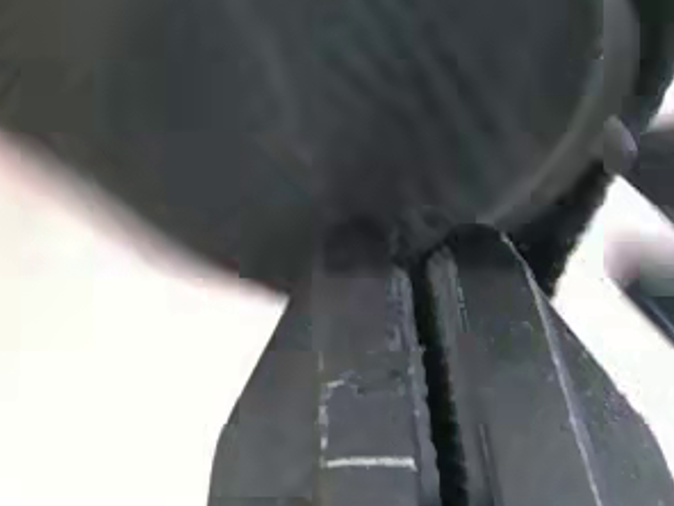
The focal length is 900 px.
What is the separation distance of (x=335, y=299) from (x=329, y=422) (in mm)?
14

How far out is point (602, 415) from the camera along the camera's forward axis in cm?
6.9

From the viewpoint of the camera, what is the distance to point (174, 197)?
0.344ft

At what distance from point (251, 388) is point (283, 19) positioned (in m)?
0.046

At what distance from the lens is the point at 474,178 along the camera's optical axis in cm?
9.1

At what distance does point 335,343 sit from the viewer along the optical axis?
0.238ft

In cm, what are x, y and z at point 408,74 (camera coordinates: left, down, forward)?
(-0.8, -1.9, 9.3)

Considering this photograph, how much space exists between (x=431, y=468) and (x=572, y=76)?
0.152 ft

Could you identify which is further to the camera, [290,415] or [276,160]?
[276,160]

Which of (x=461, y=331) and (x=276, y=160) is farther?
(x=276, y=160)

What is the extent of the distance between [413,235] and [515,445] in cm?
2.5

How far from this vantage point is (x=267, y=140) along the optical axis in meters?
0.098

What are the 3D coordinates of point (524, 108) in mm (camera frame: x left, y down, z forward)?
(-19, -15, 91)

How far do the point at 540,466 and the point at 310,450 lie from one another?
0.016 m

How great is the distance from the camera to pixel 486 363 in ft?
0.233

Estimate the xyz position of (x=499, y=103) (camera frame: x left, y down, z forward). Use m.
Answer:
(-0.017, -0.015, 0.091)

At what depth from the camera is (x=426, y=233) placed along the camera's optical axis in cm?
8.5

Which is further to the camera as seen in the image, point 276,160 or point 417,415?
point 276,160

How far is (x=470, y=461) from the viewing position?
6.5 centimetres

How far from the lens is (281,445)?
0.065 metres
